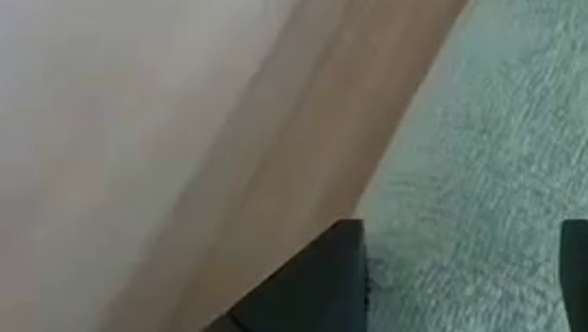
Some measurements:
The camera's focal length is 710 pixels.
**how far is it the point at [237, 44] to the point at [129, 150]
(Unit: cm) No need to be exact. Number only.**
3

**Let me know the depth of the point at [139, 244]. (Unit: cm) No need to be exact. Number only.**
12

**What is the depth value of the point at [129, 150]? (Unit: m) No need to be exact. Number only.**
0.12

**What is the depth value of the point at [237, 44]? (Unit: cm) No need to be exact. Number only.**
13

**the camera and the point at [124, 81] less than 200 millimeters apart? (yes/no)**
Yes

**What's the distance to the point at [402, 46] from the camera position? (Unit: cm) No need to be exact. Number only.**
15

